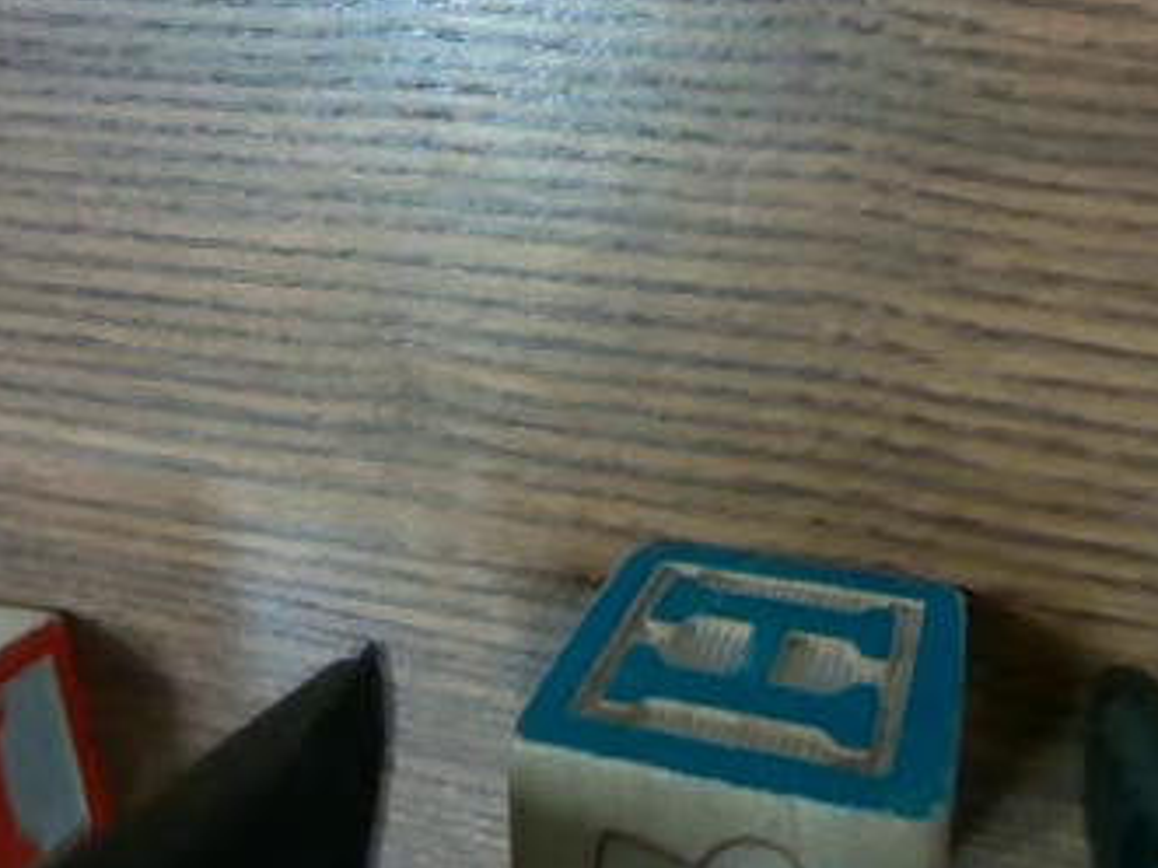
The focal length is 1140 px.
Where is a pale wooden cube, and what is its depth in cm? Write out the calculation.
Pixel: (736, 736)
Endpoints: (519, 740), (956, 740)
Apparent size = 956 - 519 = 437 px
Actual size ~ 3.0 cm
Depth = focal length * actual size / apparent size = 1140 * 3.0 / 437 = 7.8 cm
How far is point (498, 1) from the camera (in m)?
0.094
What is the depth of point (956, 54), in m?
0.086
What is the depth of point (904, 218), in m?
0.090
